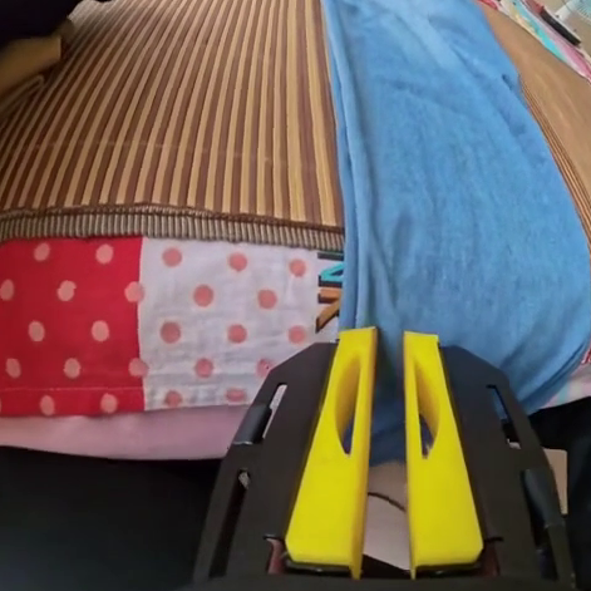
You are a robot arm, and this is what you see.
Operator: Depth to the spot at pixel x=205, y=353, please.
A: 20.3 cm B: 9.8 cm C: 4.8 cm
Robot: A
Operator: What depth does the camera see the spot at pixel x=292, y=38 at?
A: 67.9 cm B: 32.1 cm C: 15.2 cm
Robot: B
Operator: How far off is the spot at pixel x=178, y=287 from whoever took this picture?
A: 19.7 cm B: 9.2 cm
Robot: A
